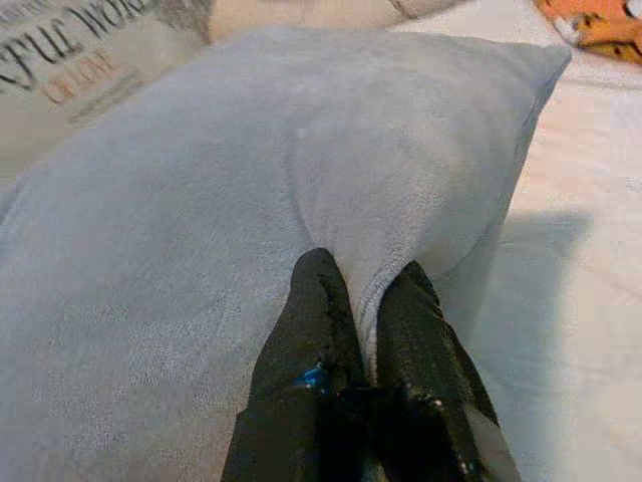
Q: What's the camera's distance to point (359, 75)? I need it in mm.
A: Point (359, 75) sits about 157 millimeters away.
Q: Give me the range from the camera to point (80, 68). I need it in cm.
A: It's roughly 72.4 centimeters from the lens.
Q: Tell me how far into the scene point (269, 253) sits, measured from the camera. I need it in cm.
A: The camera is 11.0 centimeters from point (269, 253).
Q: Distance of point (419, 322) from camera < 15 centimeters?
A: yes
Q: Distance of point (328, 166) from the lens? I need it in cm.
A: Its depth is about 11.8 centimeters.
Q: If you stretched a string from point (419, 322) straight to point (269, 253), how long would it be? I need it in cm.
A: I'd say 5.4 centimeters.
